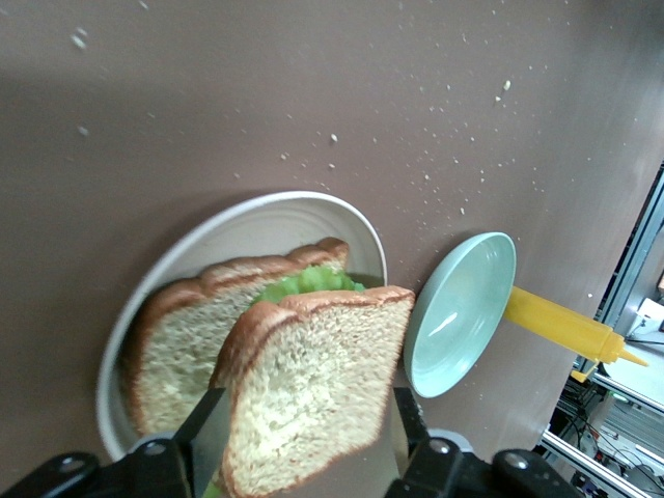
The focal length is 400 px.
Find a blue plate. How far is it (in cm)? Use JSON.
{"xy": [462, 301], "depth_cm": 48.8}
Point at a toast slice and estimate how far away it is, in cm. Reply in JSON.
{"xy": [307, 362], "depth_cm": 19.2}
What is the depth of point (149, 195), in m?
0.193
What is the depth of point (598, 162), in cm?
69.6
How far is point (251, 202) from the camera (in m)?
0.213
